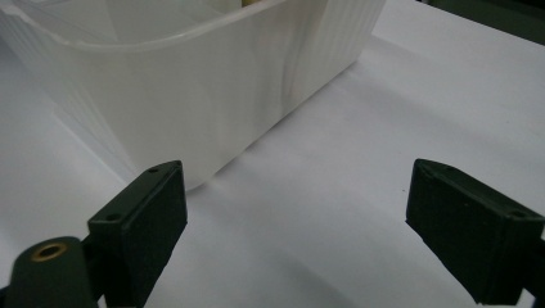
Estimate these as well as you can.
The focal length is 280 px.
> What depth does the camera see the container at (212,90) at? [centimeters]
11.1 centimeters
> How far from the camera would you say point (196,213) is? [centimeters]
14.3 centimeters
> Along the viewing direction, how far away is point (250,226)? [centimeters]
14.2 centimeters
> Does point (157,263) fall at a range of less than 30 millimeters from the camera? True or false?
false
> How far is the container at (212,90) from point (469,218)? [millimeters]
95 millimeters
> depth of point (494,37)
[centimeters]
32.5 centimeters
